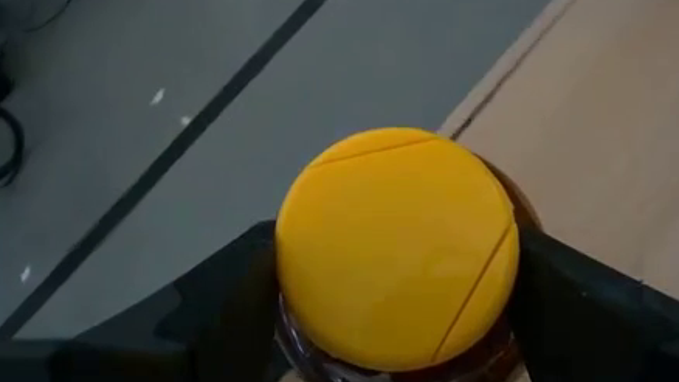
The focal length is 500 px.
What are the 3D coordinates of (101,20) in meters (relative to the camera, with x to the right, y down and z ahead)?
(-0.998, -0.713, 2.080)

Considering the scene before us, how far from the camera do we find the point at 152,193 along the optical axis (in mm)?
1674

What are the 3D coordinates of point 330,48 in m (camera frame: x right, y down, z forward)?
(-0.027, -0.470, 1.641)

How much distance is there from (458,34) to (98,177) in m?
1.31

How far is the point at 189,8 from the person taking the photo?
193.5 centimetres

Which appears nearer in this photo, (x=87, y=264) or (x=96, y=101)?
(x=87, y=264)

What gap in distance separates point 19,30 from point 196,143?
4.116 ft

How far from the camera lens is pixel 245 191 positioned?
61.39 inches

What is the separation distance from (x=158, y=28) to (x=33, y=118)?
0.62 meters

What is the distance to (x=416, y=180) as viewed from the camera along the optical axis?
89 mm

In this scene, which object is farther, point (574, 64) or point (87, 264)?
point (87, 264)

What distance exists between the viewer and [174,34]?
1.91 metres

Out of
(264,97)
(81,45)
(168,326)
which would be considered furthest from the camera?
(81,45)

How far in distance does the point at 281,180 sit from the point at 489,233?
1.46m

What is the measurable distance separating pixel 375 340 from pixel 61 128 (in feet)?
7.05

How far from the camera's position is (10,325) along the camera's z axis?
1.69 m

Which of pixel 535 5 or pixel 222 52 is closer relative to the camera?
pixel 535 5

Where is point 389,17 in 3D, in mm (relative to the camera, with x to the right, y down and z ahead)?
(165, -565, 1609)

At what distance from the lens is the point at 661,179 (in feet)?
0.73

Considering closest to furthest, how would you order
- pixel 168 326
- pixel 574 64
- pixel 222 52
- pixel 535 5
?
pixel 168 326 → pixel 574 64 → pixel 535 5 → pixel 222 52

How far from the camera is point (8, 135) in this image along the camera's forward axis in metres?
1.99

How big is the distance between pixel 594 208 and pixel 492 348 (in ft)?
0.52

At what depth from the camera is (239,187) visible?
5.166 ft
